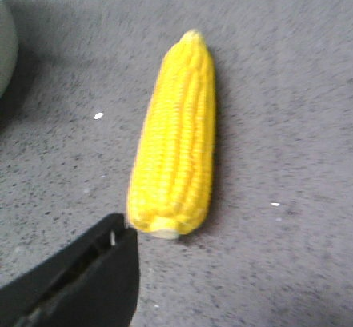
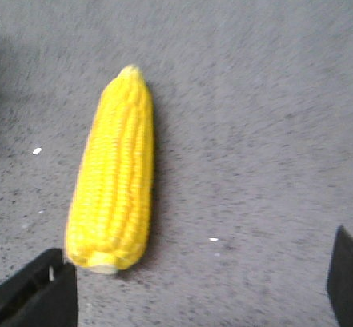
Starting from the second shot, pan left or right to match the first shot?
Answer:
left
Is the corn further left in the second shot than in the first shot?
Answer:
yes
